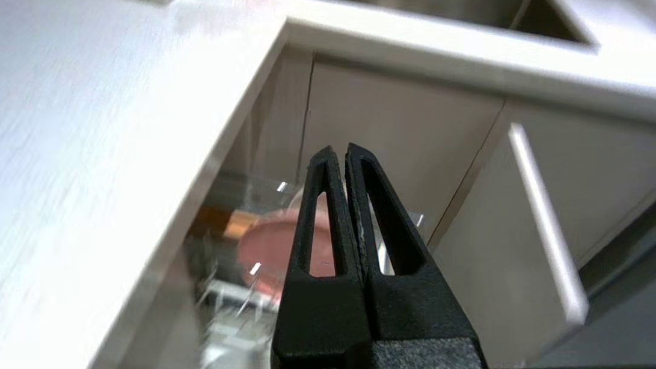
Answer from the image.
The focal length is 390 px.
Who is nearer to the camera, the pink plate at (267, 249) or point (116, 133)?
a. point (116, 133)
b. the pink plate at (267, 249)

a. point (116, 133)

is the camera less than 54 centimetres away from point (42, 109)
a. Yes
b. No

a. Yes

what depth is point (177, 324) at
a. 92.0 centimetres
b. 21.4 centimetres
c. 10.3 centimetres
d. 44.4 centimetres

d. 44.4 centimetres

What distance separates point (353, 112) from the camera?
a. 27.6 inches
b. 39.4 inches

a. 27.6 inches

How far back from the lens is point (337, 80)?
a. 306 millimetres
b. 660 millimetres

b. 660 millimetres

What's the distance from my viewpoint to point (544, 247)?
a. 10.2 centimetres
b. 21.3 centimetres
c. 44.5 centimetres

c. 44.5 centimetres

